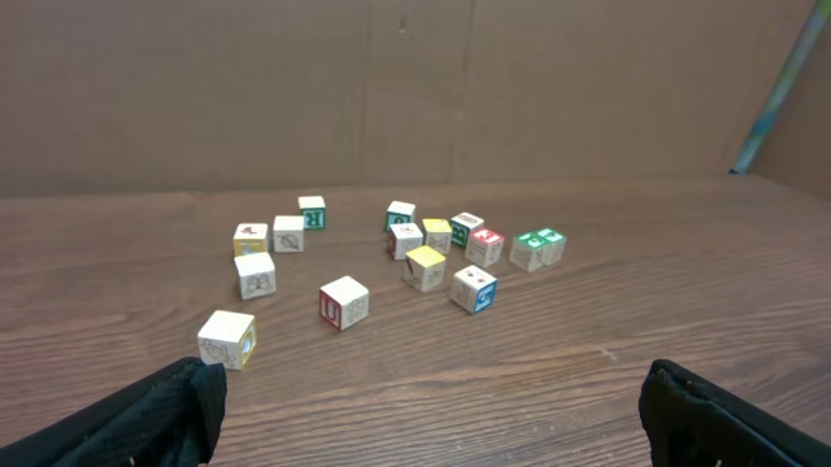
> Wedging a spacer between the yellow-rimmed cube seen at (425,263) and the whitish cube seen at (287,228), should it be placed just right or left of the yellow-rimmed cube seen at (425,263) in the image?
(A) right
(B) left
B
> Scanning the image from right to left, is the yellow-rimmed cube seen at (425,263) passed before the pale picture cube seen at (226,337)?
(A) no
(B) yes
B
> Suppose the lens is sharp at the distance of the pale picture cube seen at (226,337). Is the whitish cube seen at (287,228) blurry from being behind the focus or in front of the focus?
(A) behind the focus
(B) in front of the focus
A
> Turning the camera which way, left or right, would fail to move the whitish cube seen at (287,228) toward the centre of the frame?
(A) left
(B) right
B
> If paint floods the photo upward from the bottom, does the whitish cube seen at (287,228) stay clear of it longer than the pale picture cube seen at (226,337)?
(A) no
(B) yes
B
